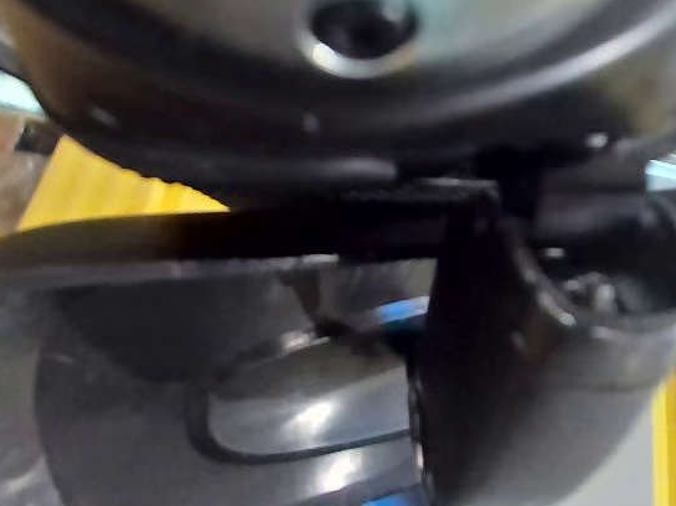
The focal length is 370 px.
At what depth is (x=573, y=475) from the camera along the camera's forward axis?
60 millimetres

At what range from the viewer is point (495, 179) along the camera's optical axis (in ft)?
0.183

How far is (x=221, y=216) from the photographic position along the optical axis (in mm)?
72

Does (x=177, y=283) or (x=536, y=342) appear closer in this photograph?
(x=536, y=342)

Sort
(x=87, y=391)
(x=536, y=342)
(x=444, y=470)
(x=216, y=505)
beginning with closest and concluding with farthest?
(x=536, y=342) → (x=444, y=470) → (x=87, y=391) → (x=216, y=505)

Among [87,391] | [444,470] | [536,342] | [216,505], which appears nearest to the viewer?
[536,342]

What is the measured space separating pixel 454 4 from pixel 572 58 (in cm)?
1.5

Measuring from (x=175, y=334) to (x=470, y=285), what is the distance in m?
0.075

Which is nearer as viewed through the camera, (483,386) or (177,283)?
(483,386)

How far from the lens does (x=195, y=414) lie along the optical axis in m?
0.114

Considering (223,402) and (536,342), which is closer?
(536,342)

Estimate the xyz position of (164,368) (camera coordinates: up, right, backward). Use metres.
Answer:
(-0.032, -0.048, -0.102)

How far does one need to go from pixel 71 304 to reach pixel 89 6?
5.9 cm

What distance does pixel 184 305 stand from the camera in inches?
3.58

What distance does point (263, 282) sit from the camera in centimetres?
9.2

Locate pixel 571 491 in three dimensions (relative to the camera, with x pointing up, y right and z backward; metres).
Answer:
(-0.044, 0.043, -0.063)

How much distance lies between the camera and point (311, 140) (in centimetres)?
5.2

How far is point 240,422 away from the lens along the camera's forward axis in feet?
0.396

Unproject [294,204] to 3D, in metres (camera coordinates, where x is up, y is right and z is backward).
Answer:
(0.009, -0.008, -0.068)

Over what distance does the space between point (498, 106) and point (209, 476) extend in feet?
0.451

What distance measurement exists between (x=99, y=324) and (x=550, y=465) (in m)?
0.097

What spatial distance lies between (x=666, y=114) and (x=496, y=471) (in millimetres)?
64

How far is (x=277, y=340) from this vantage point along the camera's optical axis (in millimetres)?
106
